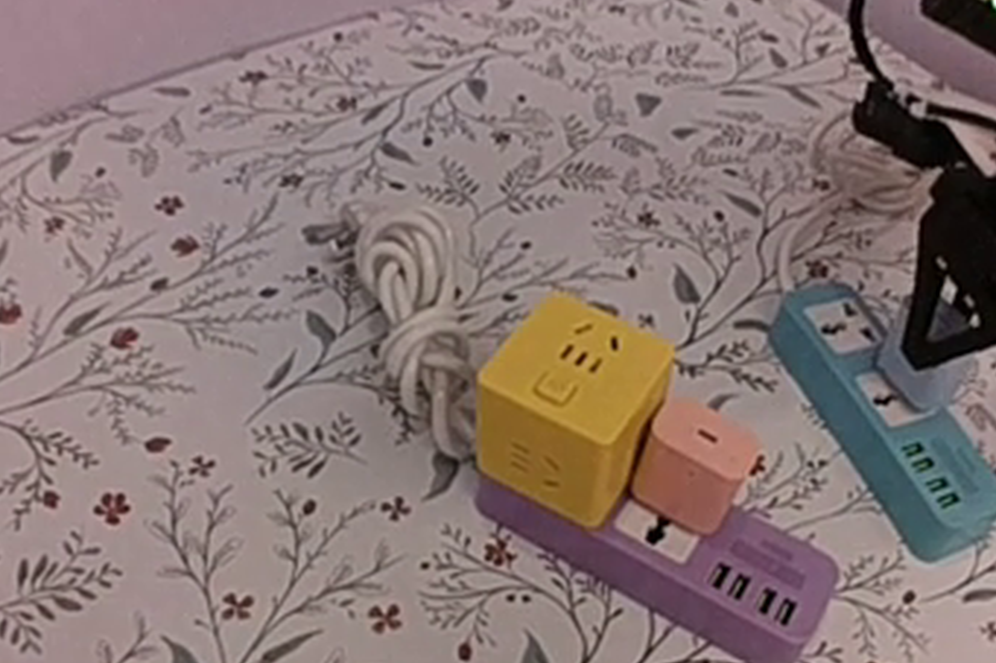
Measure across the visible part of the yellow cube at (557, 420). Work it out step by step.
Actual size ≈ 8.0 cm
Opposite edges: (523, 494), (608, 314)
Apparent size = √((608 - 523)² + (494 - 314)²) = 199 px
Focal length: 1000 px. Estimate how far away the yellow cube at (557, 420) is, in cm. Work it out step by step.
Distance from the camera = focal length · actual size / apparent size = 1000 · 8.0 / 199 = 40.2 cm
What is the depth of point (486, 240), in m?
0.553
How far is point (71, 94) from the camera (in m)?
0.594
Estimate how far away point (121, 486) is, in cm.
43.0
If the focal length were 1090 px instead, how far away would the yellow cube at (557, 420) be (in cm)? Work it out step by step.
Distance from the camera = focal length · actual size / apparent size = 1090 · 8.0 / 199 = 43.8 cm
